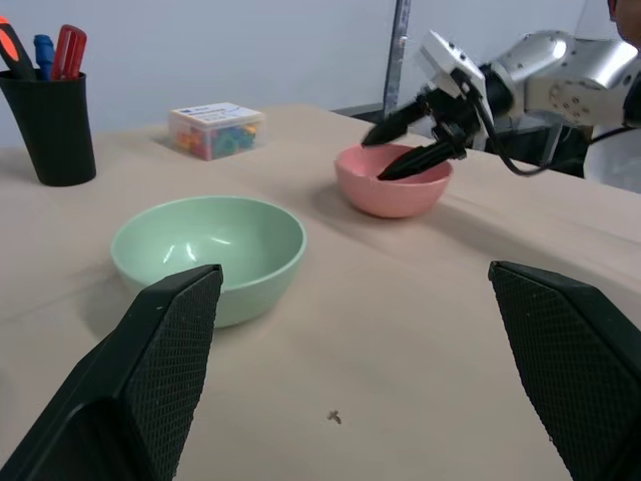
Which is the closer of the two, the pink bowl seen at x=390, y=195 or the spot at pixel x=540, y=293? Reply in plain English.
Going with the spot at pixel x=540, y=293.
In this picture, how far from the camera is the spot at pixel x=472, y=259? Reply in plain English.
Looks like 0.379 m.
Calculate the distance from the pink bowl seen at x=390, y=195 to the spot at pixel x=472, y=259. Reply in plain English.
About 0.100 m, straight-line.
